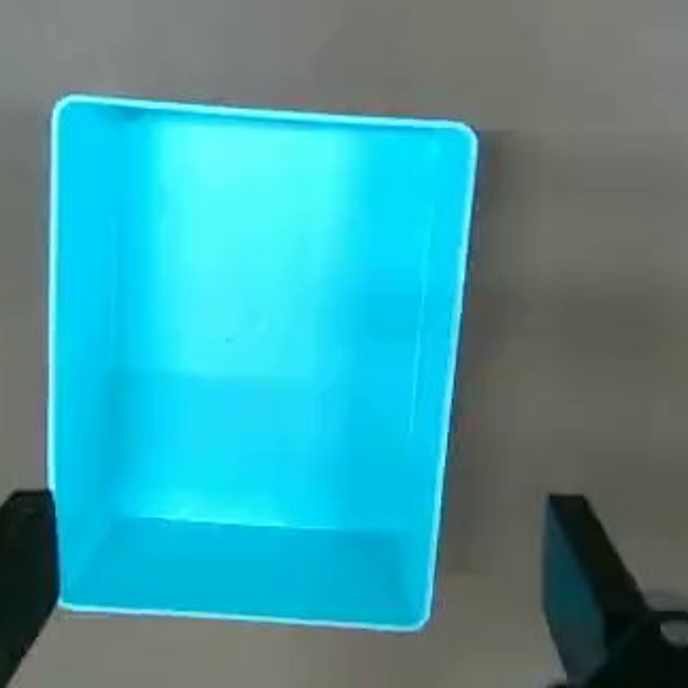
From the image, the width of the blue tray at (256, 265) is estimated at 243 mm.
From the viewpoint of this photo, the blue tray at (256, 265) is 587 mm away.
